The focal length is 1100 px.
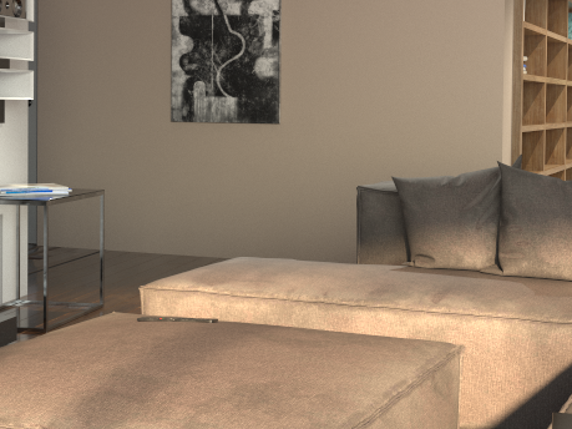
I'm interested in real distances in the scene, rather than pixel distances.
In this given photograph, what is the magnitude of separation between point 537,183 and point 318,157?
313 cm

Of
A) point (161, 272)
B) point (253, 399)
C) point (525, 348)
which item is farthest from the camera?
point (161, 272)

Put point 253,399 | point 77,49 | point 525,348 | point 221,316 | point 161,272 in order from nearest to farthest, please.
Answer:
point 253,399 < point 525,348 < point 221,316 < point 161,272 < point 77,49

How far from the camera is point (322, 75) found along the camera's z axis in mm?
6631

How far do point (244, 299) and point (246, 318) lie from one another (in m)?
0.06

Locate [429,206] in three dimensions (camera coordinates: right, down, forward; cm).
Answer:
(50, -3, 381)

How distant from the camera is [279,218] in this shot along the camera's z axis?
22.4 ft

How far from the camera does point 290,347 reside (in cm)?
253

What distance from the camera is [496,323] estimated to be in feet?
10.5

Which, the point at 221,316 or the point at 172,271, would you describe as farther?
the point at 172,271

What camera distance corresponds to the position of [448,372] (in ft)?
8.82

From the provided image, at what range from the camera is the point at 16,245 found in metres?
5.43

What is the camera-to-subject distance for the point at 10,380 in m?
2.31

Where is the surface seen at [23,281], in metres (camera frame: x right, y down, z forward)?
(-1.31, 0.33, 5.64)

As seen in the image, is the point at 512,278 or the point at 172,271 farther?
the point at 172,271

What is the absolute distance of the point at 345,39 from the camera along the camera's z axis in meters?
6.55

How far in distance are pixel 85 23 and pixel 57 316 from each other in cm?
276

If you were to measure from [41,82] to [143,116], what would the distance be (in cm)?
82

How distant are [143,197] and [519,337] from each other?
437cm

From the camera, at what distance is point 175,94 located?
276 inches

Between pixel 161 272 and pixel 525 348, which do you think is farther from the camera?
pixel 161 272

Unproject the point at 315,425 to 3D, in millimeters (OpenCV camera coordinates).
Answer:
(57, 390, 2068)

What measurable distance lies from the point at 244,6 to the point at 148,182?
4.32 ft
